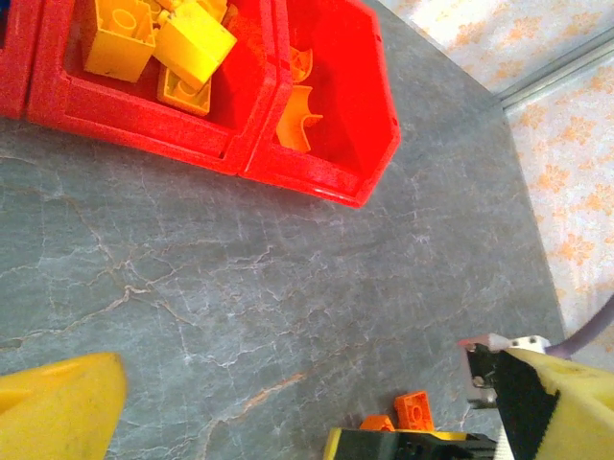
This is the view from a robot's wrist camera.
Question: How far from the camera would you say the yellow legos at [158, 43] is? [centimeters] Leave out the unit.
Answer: 23.4

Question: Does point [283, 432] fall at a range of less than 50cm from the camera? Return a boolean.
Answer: True

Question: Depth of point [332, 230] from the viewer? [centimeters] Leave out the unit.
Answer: 33.8

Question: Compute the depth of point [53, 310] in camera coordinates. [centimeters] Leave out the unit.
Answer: 19.2

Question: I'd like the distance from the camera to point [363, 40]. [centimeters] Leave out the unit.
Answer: 34.2

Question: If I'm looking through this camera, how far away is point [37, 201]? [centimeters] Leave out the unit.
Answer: 20.3

